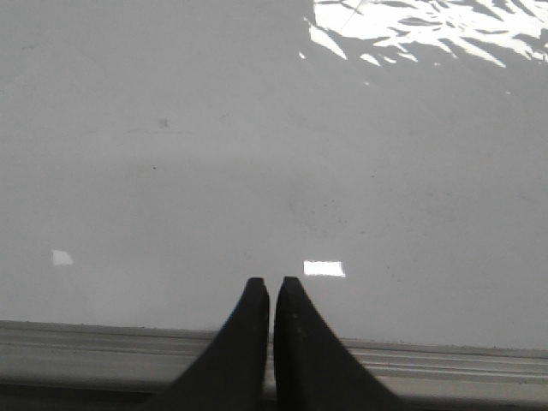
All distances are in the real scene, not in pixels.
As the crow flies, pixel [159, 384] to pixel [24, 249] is 7.3 cm.
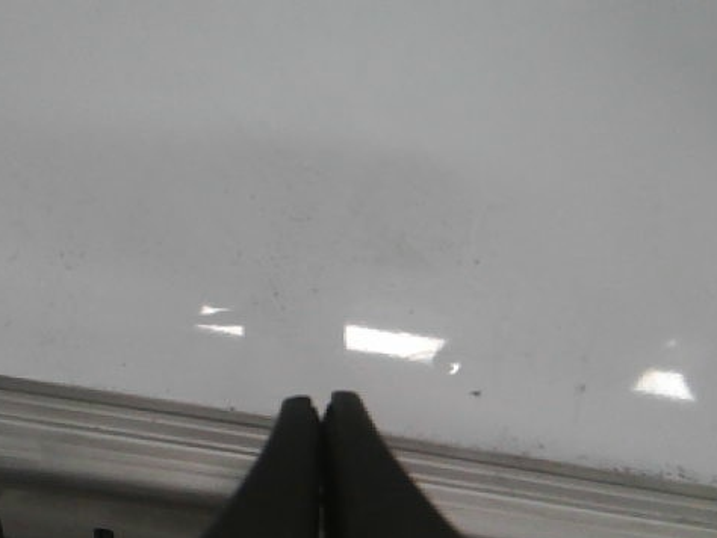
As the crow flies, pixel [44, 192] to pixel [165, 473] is 6.7 cm.
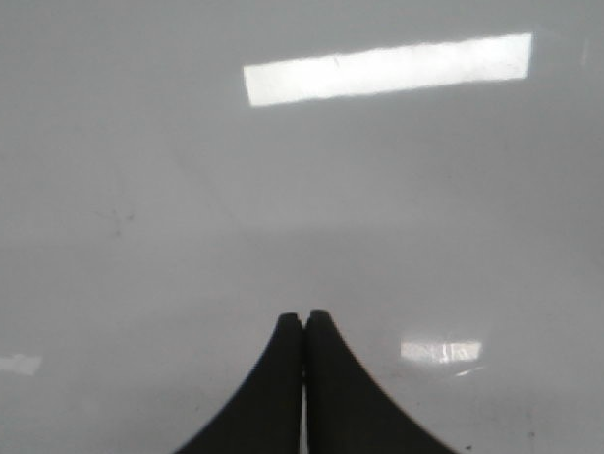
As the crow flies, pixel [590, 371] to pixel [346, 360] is 13.3 cm.
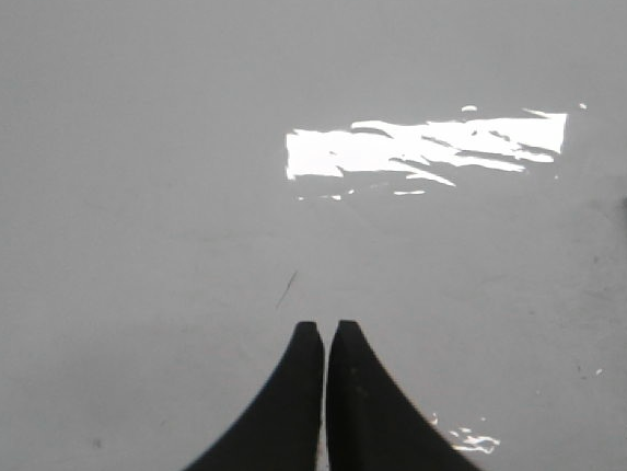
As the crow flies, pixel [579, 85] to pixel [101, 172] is 23.1 cm.
